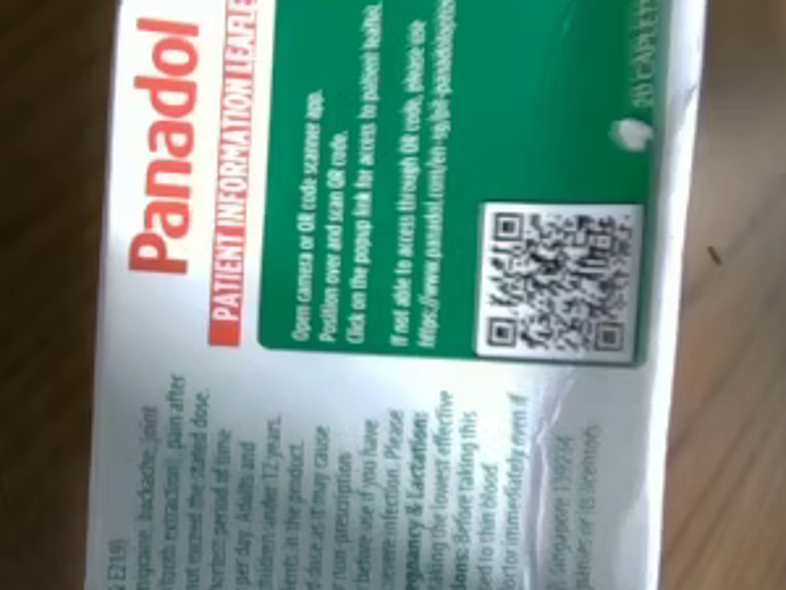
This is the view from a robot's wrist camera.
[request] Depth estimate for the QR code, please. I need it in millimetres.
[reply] I'd say 67mm.
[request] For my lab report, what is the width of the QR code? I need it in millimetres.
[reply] The QR code: about 13mm.
